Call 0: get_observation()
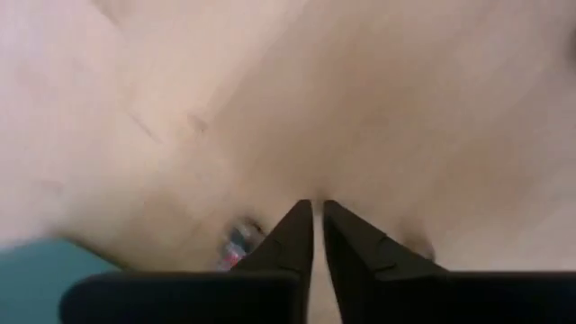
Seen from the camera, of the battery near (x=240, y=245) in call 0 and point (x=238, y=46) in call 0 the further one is the battery near (x=240, y=245) in call 0.
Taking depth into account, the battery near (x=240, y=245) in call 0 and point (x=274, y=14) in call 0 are 8.8cm apart.
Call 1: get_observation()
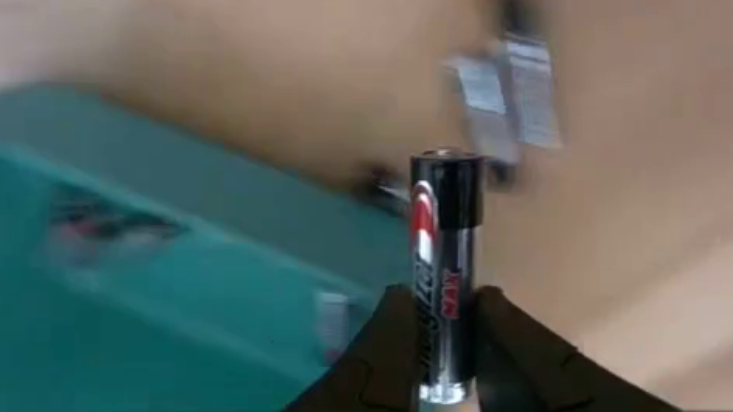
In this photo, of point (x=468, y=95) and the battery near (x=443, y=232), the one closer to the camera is the battery near (x=443, y=232).
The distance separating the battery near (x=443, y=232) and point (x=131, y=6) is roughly 14.7cm.
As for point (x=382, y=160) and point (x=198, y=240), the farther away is point (x=198, y=240).
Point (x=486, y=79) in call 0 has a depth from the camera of 8.4cm.
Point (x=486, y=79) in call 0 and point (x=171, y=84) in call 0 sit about 10.4cm from each other.
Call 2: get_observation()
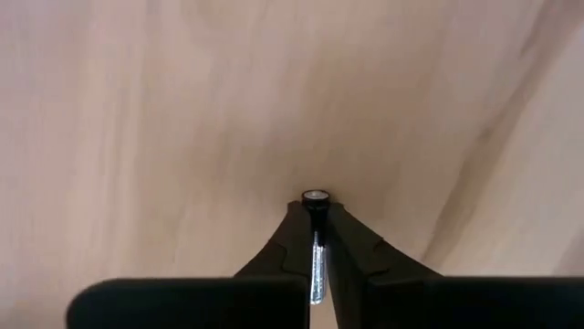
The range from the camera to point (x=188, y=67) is 10.1cm.
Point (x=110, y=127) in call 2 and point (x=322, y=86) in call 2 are 8.0cm apart.
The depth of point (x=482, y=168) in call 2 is 9.9cm.
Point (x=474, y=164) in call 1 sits 8.6cm from the camera.
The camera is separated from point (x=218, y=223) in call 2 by 11.5cm.
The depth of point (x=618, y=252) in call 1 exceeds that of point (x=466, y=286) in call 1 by 7.7cm.
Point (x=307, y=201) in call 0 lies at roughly 10.4cm from the camera.
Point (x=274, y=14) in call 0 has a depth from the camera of 9.2cm.
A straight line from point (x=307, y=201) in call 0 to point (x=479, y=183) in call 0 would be 5.6cm long.
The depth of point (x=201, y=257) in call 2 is 12.0cm.
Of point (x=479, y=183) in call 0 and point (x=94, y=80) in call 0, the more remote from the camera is point (x=94, y=80) in call 0.
